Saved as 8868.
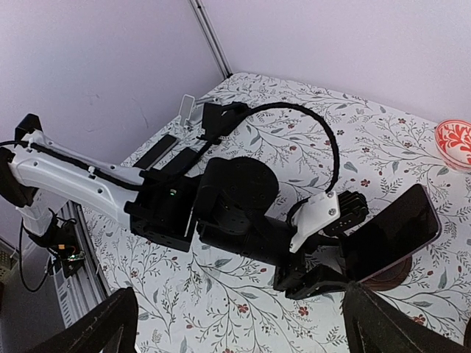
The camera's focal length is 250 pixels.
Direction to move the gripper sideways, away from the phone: left.
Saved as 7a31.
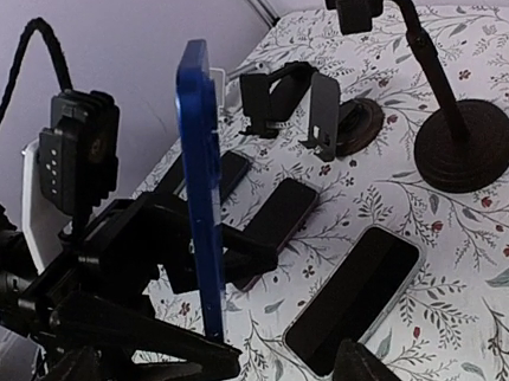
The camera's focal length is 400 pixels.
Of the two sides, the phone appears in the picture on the right.
